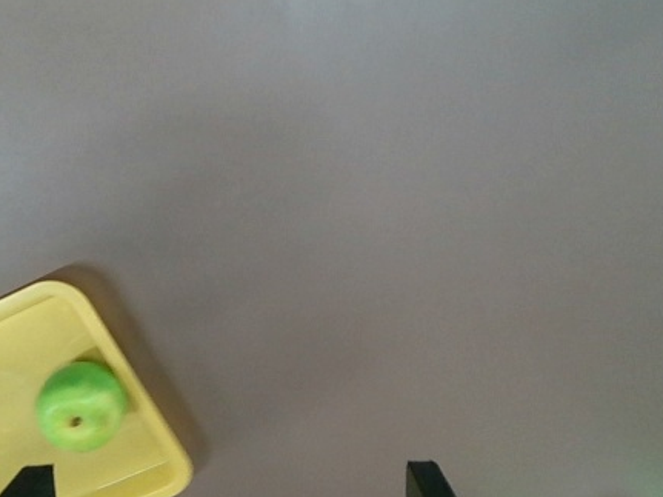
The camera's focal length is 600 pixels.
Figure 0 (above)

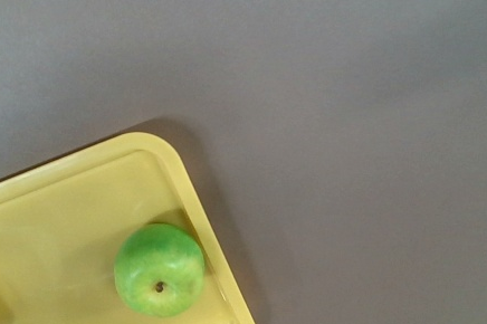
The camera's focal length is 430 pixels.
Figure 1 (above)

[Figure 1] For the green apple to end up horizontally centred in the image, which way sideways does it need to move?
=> Right
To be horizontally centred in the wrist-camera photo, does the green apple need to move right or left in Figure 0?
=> Right
